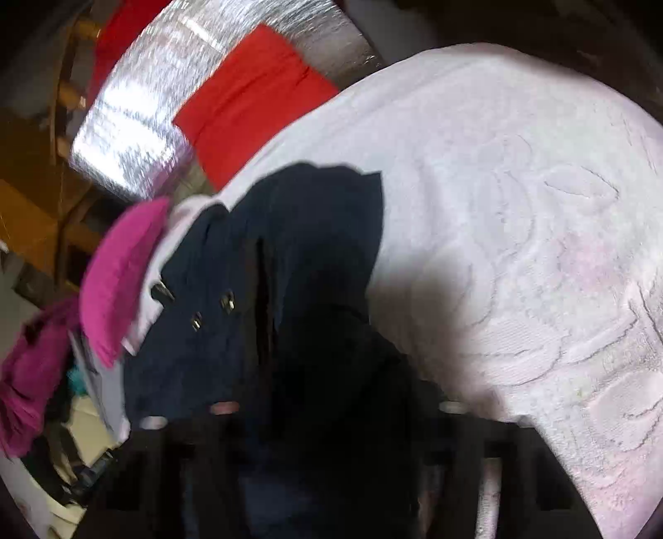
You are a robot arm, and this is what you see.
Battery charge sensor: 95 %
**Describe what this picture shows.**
A dark garment lies on a pale, leaf-patterned bedspread, with red and pink cushions and a shiny silver object nearby and black gripper parts at the bottom edge.

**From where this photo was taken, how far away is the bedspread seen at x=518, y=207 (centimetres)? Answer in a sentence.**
That's 11.2 cm.

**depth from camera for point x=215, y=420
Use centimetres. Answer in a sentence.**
The camera is 7.0 cm from point x=215, y=420.

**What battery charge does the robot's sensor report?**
The battery charge is 95 %.

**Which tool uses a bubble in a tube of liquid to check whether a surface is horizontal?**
A spirit level

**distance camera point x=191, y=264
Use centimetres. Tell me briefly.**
Approximately 26.3 cm.

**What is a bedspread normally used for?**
Covering a bed

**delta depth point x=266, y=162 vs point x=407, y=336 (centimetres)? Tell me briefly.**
Something like 25.8 cm.

